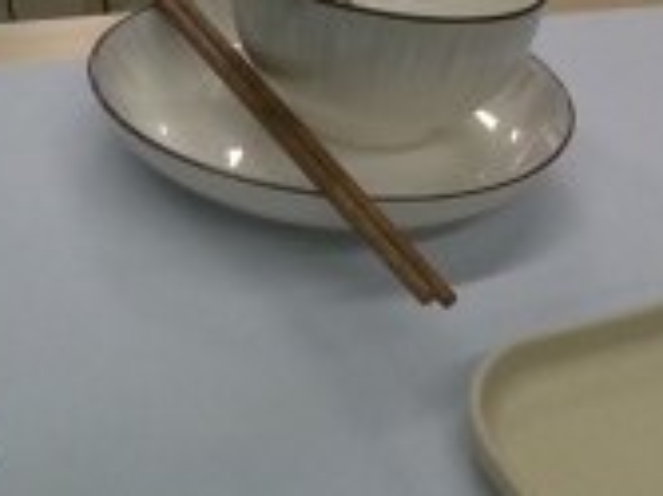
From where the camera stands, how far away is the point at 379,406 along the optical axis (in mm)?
235

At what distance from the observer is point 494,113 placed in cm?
35.2

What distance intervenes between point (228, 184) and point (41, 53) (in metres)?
0.221

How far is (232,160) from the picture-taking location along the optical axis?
12.40 inches

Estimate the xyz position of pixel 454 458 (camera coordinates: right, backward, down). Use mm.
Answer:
(31, -224, 54)

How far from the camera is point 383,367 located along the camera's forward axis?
24.8 cm

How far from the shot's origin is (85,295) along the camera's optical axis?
0.840ft

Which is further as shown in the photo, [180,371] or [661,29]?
[661,29]

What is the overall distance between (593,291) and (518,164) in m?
0.055

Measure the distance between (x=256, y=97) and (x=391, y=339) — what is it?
0.093 m

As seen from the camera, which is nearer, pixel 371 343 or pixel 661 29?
pixel 371 343

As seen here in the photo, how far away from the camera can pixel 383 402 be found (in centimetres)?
23.6

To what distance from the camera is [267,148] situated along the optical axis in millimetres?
324

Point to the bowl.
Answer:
(391, 13)

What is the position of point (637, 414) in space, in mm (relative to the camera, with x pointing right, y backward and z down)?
(83, -240, 46)

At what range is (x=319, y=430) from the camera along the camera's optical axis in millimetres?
225

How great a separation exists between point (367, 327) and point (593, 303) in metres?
0.079

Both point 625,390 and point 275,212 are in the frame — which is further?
point 275,212
